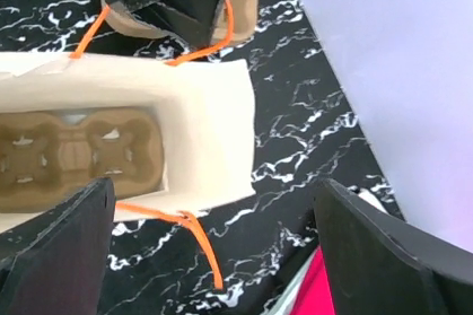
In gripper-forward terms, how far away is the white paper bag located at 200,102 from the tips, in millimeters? 204 millimeters
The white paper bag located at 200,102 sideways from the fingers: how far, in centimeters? left 1.5 centimeters
